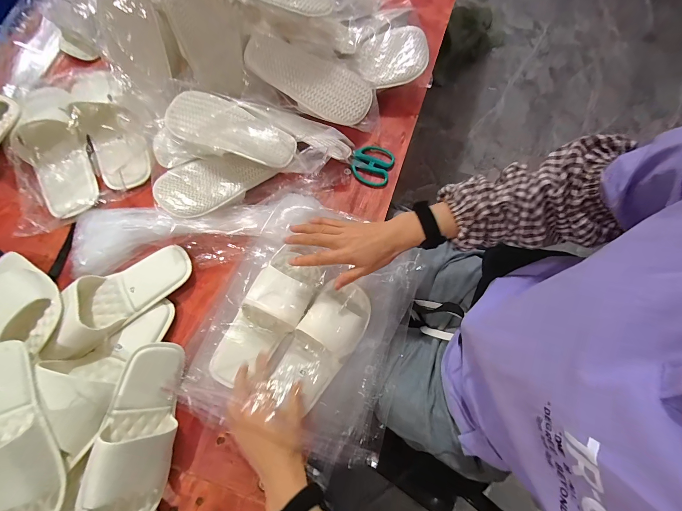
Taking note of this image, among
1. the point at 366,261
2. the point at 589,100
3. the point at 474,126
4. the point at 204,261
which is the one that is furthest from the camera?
the point at 589,100

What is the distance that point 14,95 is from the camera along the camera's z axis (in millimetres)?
568

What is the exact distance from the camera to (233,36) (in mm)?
522

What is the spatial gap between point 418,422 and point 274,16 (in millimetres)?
698

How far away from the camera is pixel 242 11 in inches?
19.70

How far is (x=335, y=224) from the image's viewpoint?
455 millimetres

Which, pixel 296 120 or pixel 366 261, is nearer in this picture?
pixel 366 261

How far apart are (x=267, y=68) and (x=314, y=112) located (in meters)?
0.107

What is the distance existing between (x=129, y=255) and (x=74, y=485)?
325mm

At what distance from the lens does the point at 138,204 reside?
1.793 feet

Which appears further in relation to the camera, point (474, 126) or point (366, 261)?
point (474, 126)

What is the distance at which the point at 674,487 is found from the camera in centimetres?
14.7

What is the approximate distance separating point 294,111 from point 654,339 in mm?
550

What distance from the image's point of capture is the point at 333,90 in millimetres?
553

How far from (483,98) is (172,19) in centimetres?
128.3

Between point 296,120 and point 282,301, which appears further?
point 296,120

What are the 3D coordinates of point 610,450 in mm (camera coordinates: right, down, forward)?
(162, 118, 174)

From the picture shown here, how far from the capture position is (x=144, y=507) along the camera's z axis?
0.393 metres

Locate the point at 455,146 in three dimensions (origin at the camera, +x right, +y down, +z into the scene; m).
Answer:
(0.478, -0.459, 1.215)

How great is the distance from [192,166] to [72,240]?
9.81 inches

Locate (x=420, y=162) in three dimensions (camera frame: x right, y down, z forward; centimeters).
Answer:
(31.8, -37.5, 116.4)

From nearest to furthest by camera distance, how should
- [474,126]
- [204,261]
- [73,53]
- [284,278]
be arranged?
[284,278]
[204,261]
[73,53]
[474,126]

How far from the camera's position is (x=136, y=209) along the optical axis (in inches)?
20.69
